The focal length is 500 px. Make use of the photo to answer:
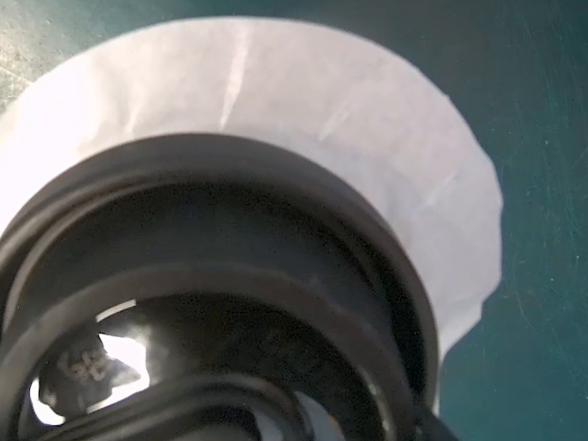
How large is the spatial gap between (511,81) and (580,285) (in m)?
0.122

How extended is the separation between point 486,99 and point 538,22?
1.60 inches

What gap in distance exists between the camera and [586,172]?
307 millimetres

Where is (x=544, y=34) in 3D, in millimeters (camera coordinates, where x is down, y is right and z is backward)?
(-87, 119, -274)

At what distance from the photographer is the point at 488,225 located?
0.115 meters

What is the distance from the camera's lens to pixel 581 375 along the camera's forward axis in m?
0.360

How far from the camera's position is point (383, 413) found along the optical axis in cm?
9.1

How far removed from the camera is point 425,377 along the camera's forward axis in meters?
0.114

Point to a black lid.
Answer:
(200, 184)

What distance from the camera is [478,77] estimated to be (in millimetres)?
276

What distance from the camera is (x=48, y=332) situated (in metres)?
0.074

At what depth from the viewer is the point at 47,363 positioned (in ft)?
0.253

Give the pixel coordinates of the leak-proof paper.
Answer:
(242, 82)

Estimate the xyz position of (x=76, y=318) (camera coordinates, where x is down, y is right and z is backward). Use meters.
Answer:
(0.014, -0.034, -0.074)

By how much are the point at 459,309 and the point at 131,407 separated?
76mm
